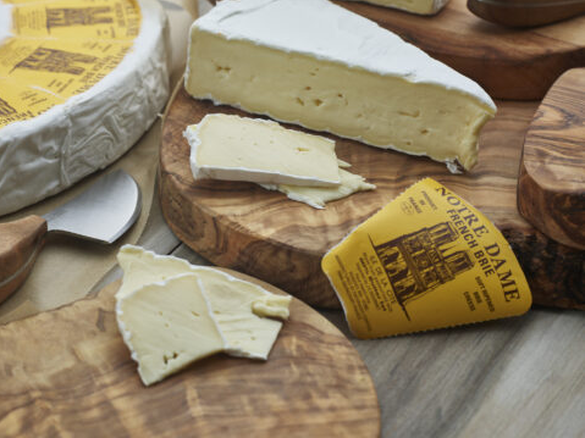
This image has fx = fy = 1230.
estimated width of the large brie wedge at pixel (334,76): 0.06 m
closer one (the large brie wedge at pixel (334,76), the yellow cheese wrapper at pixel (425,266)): The yellow cheese wrapper
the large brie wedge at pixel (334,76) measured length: 0.15 m
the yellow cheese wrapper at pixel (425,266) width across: 0.08 m
